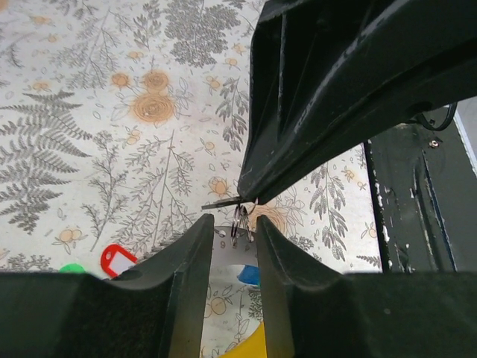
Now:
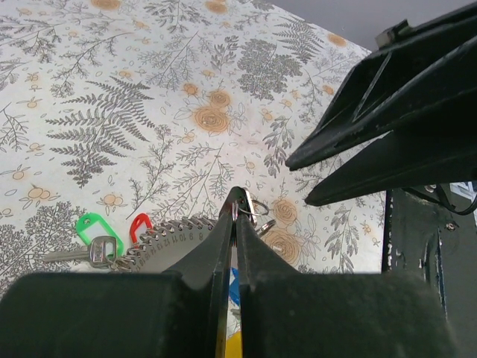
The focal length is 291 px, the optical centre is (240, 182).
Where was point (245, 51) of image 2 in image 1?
[170, 15]
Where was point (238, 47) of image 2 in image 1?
[160, 12]
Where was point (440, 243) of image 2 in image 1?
[427, 165]
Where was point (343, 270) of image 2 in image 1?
[335, 227]
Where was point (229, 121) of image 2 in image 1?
[174, 103]
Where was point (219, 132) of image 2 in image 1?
[166, 119]
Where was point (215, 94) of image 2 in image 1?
[149, 77]
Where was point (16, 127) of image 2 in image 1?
out of view
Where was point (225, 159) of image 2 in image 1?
[180, 148]
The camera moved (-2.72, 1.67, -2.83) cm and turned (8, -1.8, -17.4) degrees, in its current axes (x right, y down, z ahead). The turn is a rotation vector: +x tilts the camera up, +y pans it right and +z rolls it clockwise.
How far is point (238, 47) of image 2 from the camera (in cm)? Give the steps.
Same point in image 1: (160, 12)
Lens distortion: small
With the camera's turn undone = (160, 12) rotated by (-8, 1.8, 17.4) degrees = (219, 50)
Disparity in x = 219 - 238 = -19 px
Pixels from centre = 219 - 240 = -21 px
Depth = (focal length * move right - pixels from centre * move ahead) / disparity = (291 * (-2.72) - (-21) * (-2.83)) / (-19) = (-791.52 - 59.43) / (-19) = -850.95 / (-19) = 44.8 cm
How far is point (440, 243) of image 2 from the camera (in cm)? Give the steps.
Same point in image 1: (427, 165)
Lens distortion: small
With the camera's turn undone = (427, 165) rotated by (-8, 1.8, 17.4) degrees = (433, 265)
Disparity in y = 265 - 243 = 22 px
Pixels from centre = 265 - 182 = 83 px
Depth = (focal length * move down - pixels from centre * move ahead) / disparity = (291 * 1.67 - 83 * (-2.83)) / 22 = (485.97 - (-234.89)) / 22 = 720.86 / 22 = 32.8 cm
